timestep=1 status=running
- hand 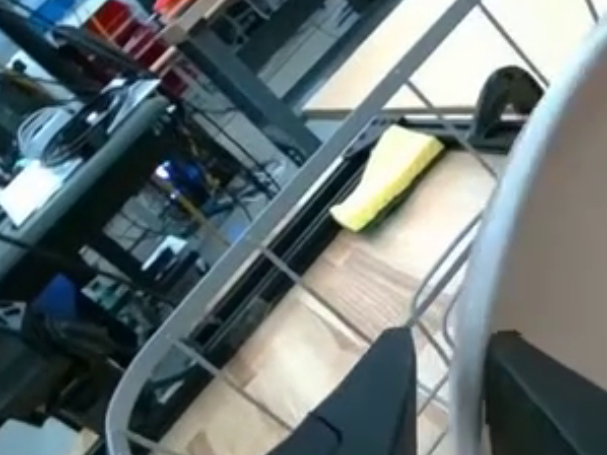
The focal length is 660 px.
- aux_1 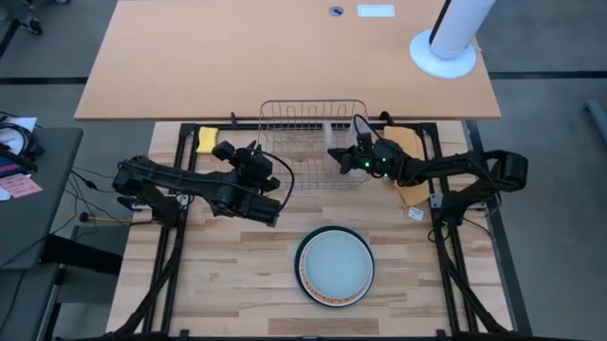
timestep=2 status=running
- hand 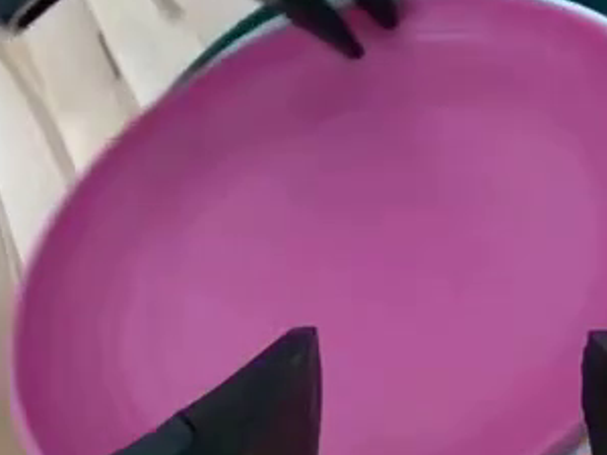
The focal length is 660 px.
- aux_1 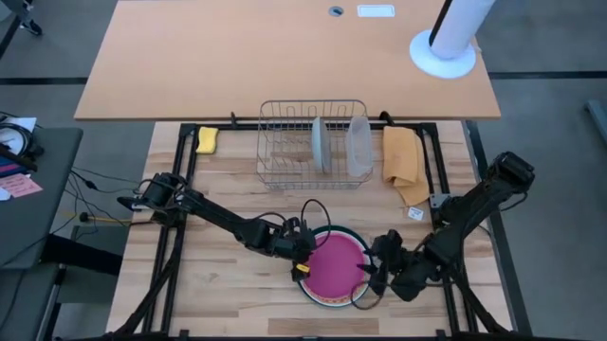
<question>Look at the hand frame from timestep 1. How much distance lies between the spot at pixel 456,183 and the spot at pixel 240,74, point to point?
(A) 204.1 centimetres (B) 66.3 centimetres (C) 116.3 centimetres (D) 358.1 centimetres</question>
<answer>(A) 204.1 centimetres</answer>
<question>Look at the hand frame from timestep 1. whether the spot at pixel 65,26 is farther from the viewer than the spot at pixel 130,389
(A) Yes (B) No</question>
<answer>(A) Yes</answer>
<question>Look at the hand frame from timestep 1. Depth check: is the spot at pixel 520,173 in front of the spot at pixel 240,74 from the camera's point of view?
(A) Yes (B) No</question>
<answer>(A) Yes</answer>
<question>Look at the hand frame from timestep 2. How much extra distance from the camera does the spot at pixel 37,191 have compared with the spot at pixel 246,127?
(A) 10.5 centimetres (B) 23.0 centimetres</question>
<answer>(A) 10.5 centimetres</answer>
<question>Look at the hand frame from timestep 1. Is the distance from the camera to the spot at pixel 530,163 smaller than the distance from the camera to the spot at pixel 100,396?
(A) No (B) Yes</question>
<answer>(B) Yes</answer>
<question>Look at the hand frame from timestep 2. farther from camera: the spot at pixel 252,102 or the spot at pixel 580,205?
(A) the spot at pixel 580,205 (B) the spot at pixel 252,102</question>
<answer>(B) the spot at pixel 252,102</answer>
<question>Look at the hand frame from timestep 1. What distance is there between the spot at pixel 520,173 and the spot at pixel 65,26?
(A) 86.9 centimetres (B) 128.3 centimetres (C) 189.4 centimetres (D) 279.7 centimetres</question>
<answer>(B) 128.3 centimetres</answer>
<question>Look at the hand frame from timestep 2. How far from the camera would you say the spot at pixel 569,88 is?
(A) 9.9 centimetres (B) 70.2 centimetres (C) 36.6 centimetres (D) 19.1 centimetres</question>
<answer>(D) 19.1 centimetres</answer>
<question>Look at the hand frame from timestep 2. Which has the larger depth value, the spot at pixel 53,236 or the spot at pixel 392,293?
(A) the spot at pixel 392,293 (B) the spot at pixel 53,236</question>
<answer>(B) the spot at pixel 53,236</answer>
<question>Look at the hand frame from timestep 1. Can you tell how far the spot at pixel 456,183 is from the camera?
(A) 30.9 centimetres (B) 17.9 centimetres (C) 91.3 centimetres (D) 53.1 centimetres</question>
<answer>(D) 53.1 centimetres</answer>
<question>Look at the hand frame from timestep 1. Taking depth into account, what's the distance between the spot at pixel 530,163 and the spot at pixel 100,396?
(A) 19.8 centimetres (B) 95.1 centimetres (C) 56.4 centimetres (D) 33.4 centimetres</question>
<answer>(C) 56.4 centimetres</answer>
